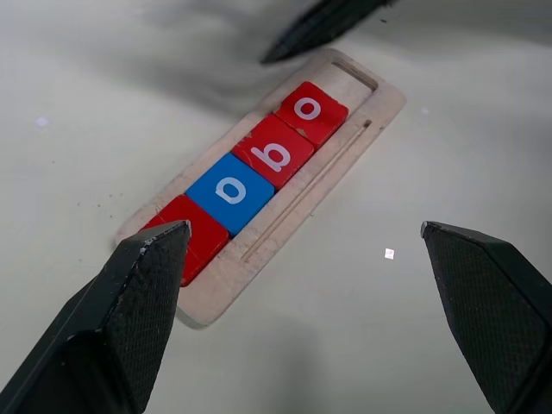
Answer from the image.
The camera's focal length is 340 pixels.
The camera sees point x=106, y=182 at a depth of 6 inches.
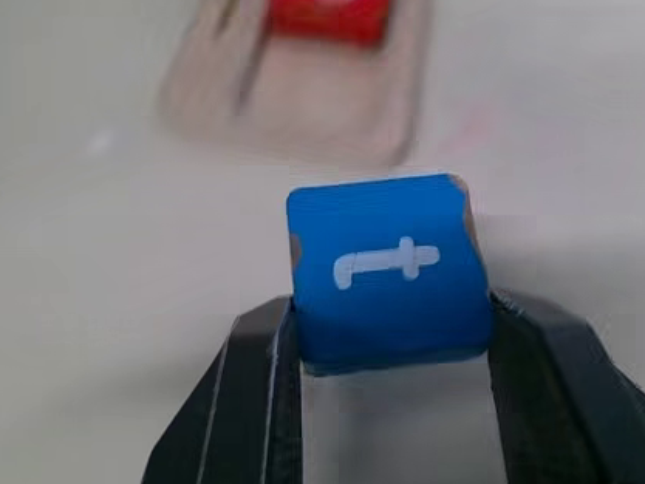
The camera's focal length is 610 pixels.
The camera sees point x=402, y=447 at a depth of 4 inches.
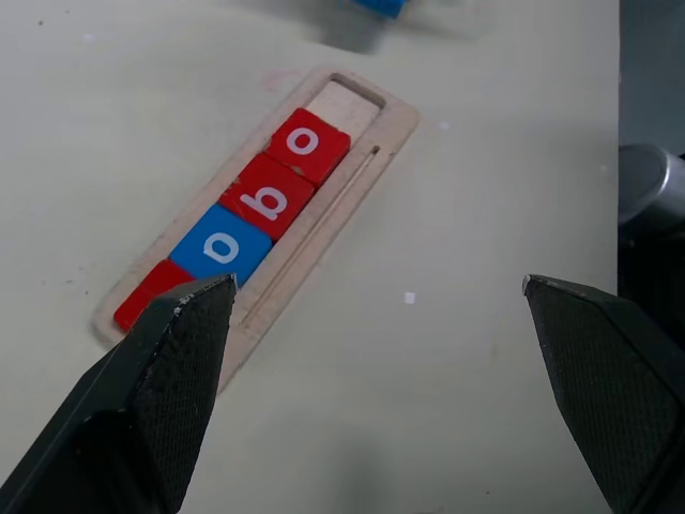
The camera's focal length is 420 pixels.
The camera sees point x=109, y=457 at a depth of 2 inches.
